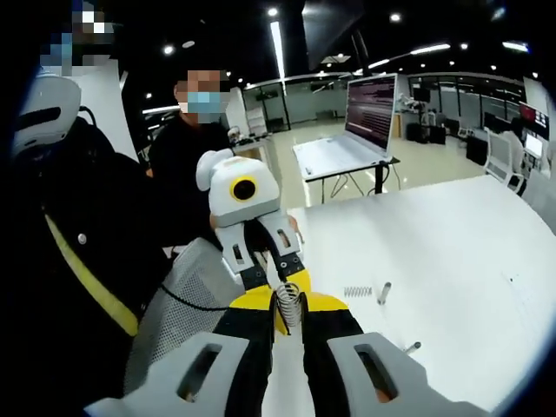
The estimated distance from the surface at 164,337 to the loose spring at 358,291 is thirty-three centimetres.
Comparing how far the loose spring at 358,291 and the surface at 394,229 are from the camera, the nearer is the loose spring at 358,291.
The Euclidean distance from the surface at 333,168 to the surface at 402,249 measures twenty-seven centimetres.
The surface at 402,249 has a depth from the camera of thirty-six centimetres.
